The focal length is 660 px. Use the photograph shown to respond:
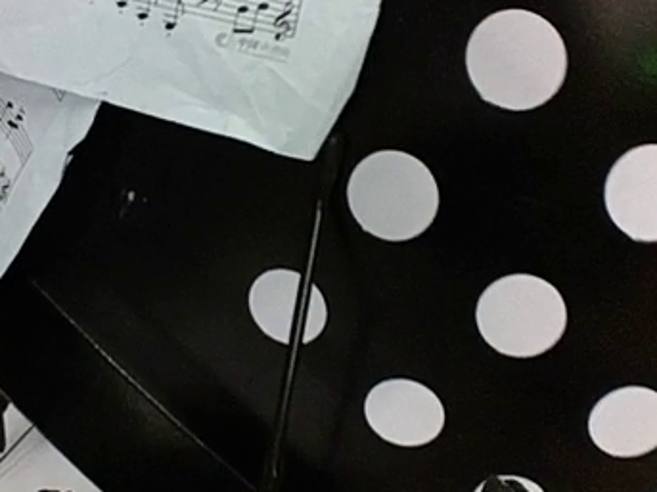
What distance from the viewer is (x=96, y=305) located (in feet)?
0.634

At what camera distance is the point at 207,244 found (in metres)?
0.173

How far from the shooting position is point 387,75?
5.62 inches

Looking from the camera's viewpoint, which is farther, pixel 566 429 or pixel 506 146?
pixel 566 429

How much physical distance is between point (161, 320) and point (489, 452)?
0.100 metres

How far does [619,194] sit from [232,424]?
0.126m

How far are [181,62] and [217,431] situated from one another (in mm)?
112

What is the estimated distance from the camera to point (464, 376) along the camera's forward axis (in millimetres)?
164

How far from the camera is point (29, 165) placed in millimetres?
171

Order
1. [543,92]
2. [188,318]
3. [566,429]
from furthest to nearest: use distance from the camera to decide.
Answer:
[188,318] → [566,429] → [543,92]

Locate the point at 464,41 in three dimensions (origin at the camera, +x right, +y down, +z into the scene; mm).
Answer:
(30, -44, 135)

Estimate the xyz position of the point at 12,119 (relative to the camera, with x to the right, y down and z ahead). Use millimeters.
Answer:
(-91, -35, 171)

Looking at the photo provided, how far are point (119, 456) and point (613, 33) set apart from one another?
6.69 inches

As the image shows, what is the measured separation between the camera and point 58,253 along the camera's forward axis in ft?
0.627

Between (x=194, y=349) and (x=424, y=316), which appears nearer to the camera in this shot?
(x=424, y=316)

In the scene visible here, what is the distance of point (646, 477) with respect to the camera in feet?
0.522

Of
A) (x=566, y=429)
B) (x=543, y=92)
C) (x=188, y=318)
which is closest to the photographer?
(x=543, y=92)

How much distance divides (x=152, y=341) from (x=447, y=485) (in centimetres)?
9.6

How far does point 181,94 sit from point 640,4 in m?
0.106

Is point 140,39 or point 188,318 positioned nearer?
point 140,39

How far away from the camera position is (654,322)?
14.4 cm

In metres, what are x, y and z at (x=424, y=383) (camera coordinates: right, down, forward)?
(0.025, 0.036, 0.168)

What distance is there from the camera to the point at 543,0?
127 millimetres
